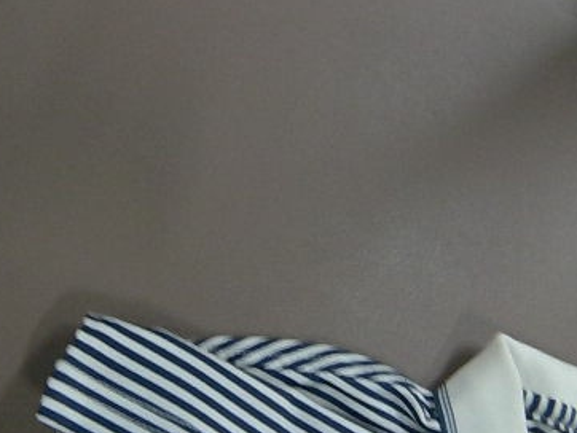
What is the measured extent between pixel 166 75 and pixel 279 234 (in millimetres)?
87

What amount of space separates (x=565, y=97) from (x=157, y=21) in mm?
229

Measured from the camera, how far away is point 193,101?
328mm

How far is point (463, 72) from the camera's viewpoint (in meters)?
0.393

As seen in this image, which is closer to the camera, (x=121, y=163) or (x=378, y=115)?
(x=121, y=163)

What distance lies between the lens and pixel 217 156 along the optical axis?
32.6 cm

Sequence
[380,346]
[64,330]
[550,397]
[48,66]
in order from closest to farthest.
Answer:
[64,330] → [48,66] → [380,346] → [550,397]

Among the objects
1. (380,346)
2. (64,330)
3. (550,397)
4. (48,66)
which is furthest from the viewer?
(550,397)

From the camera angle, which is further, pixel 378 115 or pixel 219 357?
pixel 378 115

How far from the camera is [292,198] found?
0.336 meters

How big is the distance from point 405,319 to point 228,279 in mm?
85

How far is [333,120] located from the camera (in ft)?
1.163

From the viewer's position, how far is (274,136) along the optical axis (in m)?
0.340

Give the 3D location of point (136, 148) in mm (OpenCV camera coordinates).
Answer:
(-65, -29, 312)

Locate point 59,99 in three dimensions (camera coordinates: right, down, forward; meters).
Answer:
(-0.096, -0.049, 0.303)

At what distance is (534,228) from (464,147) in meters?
0.055

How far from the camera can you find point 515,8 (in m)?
0.419

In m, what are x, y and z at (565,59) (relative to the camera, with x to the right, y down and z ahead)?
(0.154, -0.088, 0.424)

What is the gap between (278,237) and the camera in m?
0.328

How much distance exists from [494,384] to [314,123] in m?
0.145

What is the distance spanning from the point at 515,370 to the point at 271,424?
0.126 metres

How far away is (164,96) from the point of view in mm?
323
